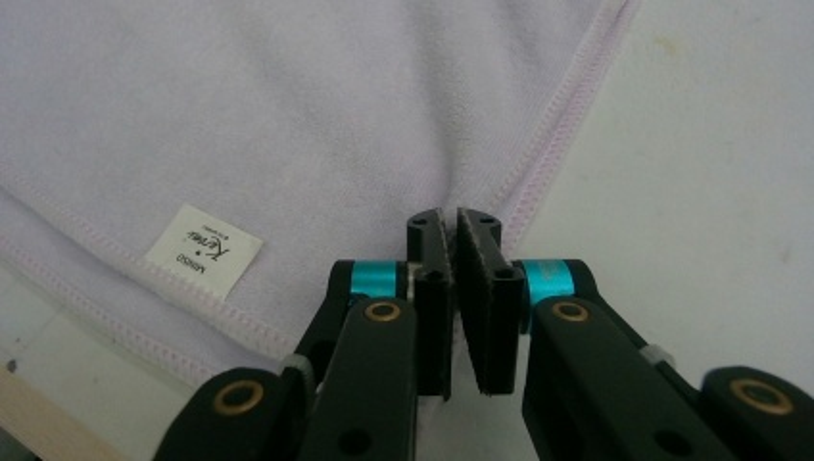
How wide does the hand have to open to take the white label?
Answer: 0.020 m or so.
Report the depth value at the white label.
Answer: Around 0.124 m.
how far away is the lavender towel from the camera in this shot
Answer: 0.146 m.
